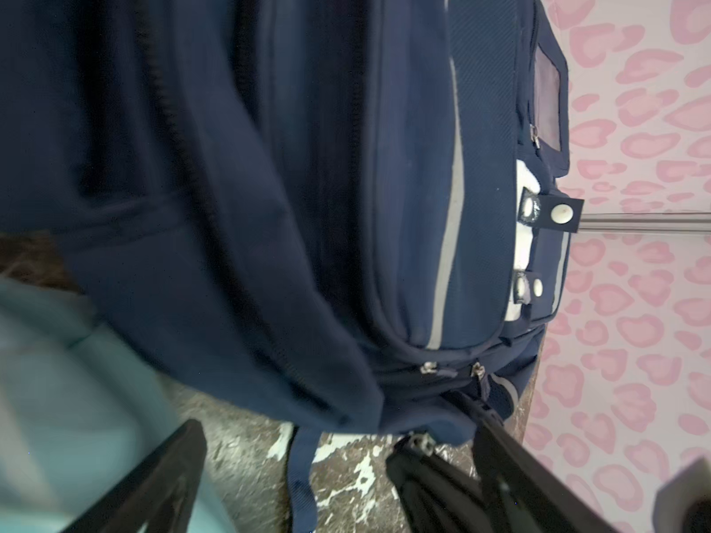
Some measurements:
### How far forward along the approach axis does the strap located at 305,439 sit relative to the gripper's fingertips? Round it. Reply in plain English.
The approach depth from the fingertips to the strap located at 305,439 is about 0.07 m.

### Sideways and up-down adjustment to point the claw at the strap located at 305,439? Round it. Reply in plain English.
The alignment correction needed for the strap located at 305,439 in the end effector's frame is 0.02 m to the left and 0.11 m down.

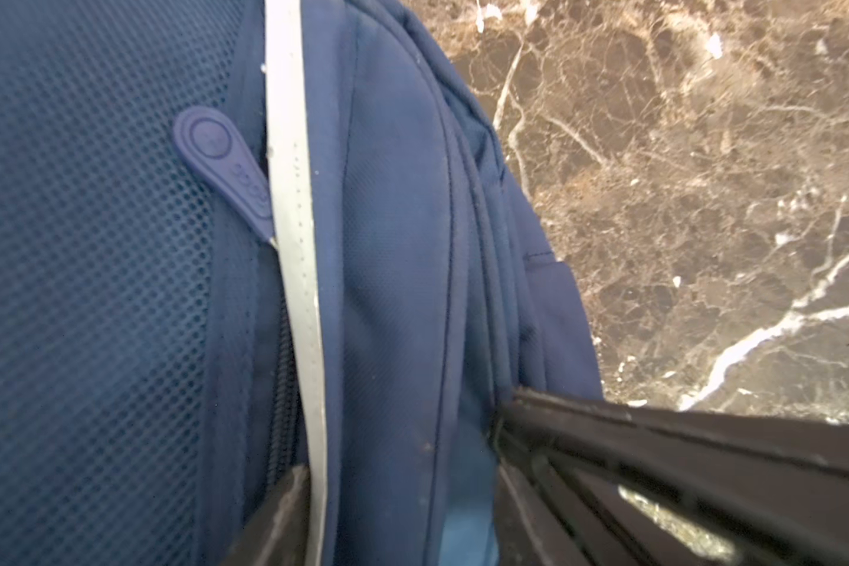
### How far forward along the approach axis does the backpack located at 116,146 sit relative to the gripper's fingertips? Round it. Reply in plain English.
The approach depth from the fingertips to the backpack located at 116,146 is about 0.02 m.

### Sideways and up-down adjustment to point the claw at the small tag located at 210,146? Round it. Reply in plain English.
The alignment correction needed for the small tag located at 210,146 in the end effector's frame is 0.04 m to the left and 0.07 m up.

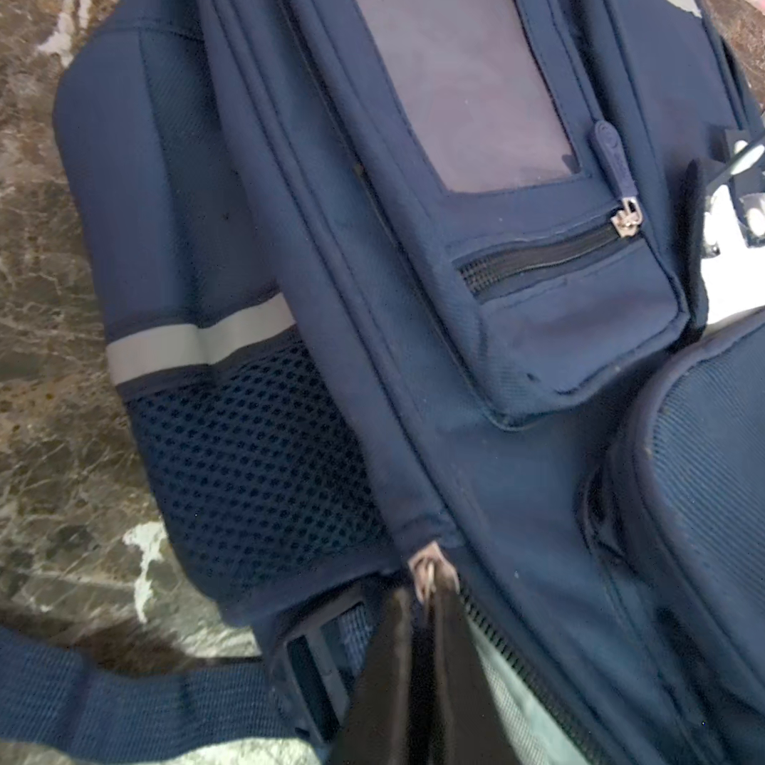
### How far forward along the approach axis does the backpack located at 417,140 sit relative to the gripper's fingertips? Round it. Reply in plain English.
The approach depth from the fingertips to the backpack located at 417,140 is about 0.09 m.

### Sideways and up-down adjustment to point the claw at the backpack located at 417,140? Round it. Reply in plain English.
The alignment correction needed for the backpack located at 417,140 in the end effector's frame is 0.00 m to the left and 0.07 m up.

